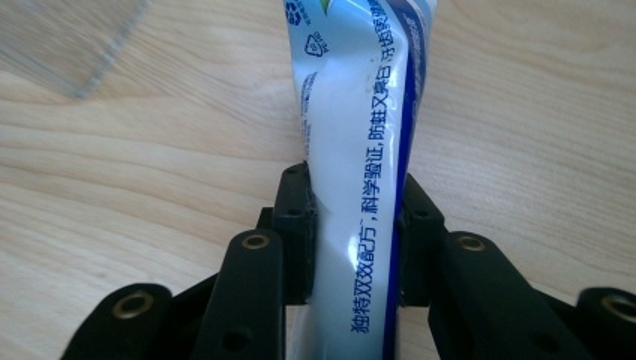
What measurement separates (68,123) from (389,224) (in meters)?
0.146

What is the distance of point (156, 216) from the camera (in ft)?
0.434

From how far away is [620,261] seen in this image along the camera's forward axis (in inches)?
4.99

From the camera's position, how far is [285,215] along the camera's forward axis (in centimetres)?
7.8

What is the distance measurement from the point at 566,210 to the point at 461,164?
0.149 feet

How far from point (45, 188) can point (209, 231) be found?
7.3 centimetres

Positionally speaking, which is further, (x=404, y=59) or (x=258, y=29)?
(x=258, y=29)

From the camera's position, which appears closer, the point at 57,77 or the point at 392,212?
the point at 392,212

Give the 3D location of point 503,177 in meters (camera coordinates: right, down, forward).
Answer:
(0.077, -0.001, 0.134)

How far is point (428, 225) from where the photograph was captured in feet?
0.251

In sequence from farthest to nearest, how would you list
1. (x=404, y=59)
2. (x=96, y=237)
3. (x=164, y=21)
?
(x=164, y=21) → (x=96, y=237) → (x=404, y=59)

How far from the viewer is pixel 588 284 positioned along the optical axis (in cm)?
12.5

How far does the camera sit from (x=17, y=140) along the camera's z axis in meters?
0.140

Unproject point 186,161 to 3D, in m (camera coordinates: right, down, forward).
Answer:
(-0.055, -0.008, 0.137)

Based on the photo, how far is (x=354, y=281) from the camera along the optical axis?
79mm

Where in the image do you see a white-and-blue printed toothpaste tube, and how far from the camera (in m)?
(360,135), 0.076 m

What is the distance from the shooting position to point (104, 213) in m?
0.133

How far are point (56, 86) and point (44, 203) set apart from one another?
52mm
